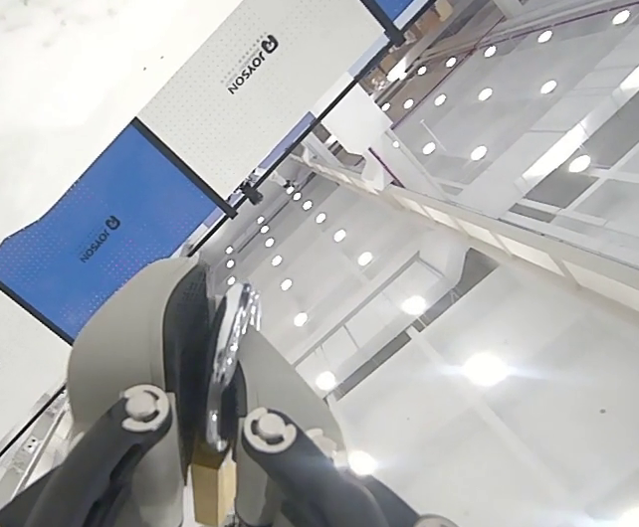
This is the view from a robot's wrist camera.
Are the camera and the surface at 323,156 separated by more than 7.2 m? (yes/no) yes
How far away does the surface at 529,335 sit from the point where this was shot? 9.05 m
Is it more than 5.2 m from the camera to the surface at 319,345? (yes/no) yes
